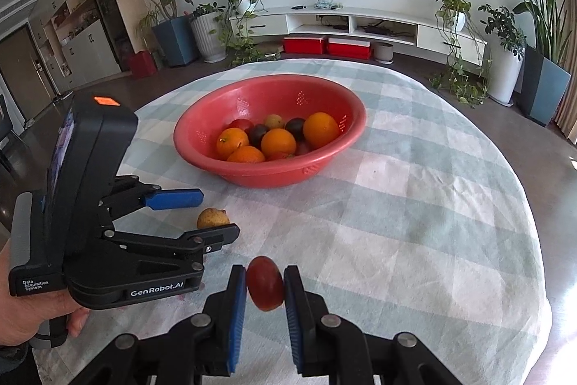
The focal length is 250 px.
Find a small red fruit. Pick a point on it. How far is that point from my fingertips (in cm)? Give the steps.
Where the fingertips would meet: at (265, 278), depth ≈ 12.9 cm
Small red fruit: at (266, 284), depth ≈ 11.3 cm
Forward = object depth - fingertip depth = 11.3 - 12.9 = -1.6 cm
Right of the fingertips ≈ 0.0 cm
Down from the fingertips ≈ -0.2 cm
Straight-line distance = √(forward² + right² + down²) = √((-1.6)² + 0.0² + (-0.2)²) = 1.6 cm
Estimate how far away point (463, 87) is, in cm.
112.1
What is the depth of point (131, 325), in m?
0.17
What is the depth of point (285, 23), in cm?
157.5
